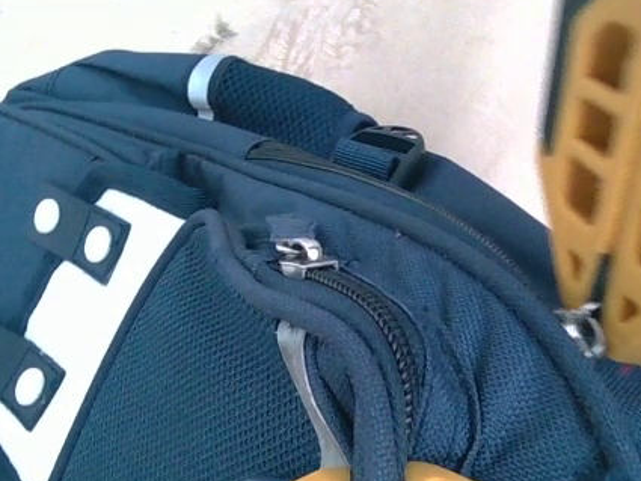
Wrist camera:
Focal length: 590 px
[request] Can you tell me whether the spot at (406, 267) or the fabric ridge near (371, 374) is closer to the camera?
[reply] The fabric ridge near (371, 374)
